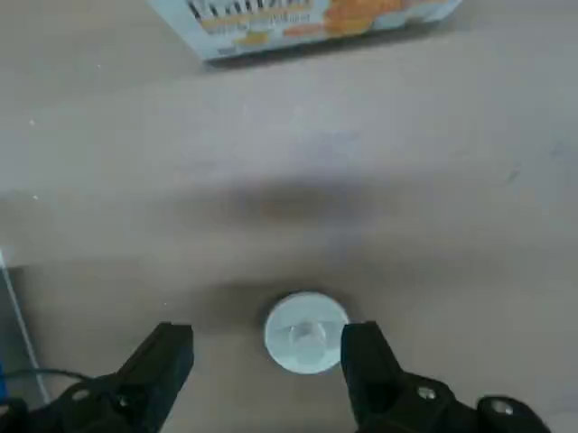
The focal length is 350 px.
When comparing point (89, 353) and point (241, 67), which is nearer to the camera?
point (241, 67)

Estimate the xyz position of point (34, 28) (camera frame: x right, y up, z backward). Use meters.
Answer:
(-0.163, 0.122, -0.221)

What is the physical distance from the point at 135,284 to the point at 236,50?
171 millimetres

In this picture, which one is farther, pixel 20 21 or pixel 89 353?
pixel 89 353

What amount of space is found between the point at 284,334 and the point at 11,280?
0.199m

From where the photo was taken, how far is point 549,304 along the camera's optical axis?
25.0 centimetres

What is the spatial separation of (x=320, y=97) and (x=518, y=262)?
0.592 feet

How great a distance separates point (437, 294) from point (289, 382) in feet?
0.414

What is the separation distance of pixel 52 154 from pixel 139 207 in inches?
2.64

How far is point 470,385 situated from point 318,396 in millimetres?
115

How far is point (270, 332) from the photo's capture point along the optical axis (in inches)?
9.73

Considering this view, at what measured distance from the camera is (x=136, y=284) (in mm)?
247

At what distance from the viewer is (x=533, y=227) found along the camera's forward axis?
0.793 ft

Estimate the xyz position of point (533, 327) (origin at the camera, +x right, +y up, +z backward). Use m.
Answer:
(0.177, -0.078, -0.253)

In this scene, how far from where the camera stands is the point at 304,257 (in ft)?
0.802

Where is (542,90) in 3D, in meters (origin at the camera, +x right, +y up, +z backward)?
(0.165, 0.085, -0.227)

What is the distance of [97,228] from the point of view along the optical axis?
0.241m

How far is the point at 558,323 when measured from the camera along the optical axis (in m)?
0.253

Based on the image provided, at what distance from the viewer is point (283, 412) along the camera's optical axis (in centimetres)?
26.3

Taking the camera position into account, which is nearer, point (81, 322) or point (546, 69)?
point (546, 69)

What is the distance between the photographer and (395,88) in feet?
0.745
